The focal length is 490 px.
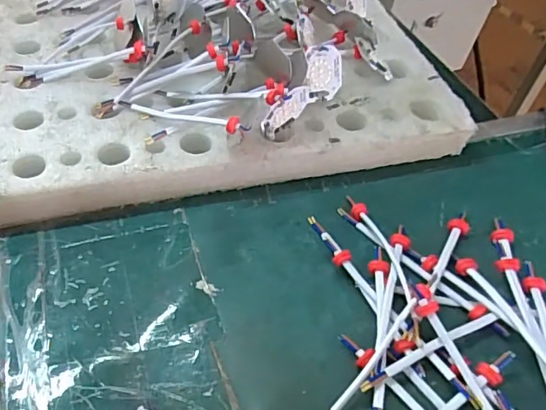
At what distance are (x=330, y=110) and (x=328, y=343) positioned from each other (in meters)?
0.214

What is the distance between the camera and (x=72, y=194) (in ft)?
1.198

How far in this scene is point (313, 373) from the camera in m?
0.326

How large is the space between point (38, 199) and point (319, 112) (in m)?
0.255

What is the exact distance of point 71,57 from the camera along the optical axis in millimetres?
463

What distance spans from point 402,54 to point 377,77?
56 mm

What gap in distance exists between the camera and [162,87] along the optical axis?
1.453 feet

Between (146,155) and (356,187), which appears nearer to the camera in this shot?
(146,155)

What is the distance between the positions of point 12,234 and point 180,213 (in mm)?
138

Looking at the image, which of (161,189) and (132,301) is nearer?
(132,301)

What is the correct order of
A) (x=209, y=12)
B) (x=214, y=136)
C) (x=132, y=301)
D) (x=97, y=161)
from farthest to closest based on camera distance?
(x=209, y=12) → (x=214, y=136) → (x=97, y=161) → (x=132, y=301)

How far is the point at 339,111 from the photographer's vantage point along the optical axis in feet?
1.517

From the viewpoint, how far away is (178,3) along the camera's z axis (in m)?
0.494

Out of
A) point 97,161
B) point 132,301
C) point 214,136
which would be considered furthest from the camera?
point 214,136

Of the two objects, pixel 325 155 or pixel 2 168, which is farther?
pixel 325 155

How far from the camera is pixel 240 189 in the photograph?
0.429 m

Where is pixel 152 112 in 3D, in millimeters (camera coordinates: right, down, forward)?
(-108, -81, 421)

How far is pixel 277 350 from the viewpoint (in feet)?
1.087

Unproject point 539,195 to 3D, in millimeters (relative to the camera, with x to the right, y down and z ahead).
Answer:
(215, -7, 473)

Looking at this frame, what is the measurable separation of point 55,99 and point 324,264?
0.279 metres

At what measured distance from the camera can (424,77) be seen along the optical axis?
0.506 meters

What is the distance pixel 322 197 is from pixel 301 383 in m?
0.167

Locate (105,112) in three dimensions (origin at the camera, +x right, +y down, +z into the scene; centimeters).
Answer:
(-15.2, -8.4, 42.4)
